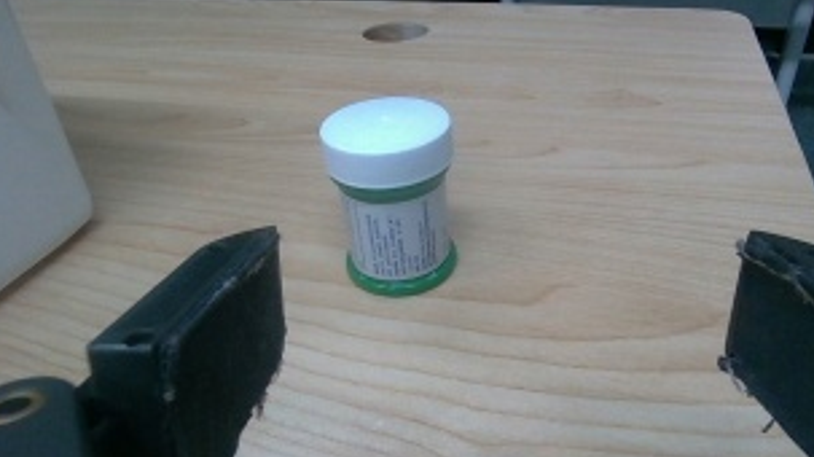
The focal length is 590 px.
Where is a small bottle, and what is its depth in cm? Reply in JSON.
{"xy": [388, 135], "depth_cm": 16.8}
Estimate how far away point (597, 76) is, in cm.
33.5
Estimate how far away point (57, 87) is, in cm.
37.2
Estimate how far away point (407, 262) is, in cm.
18.8
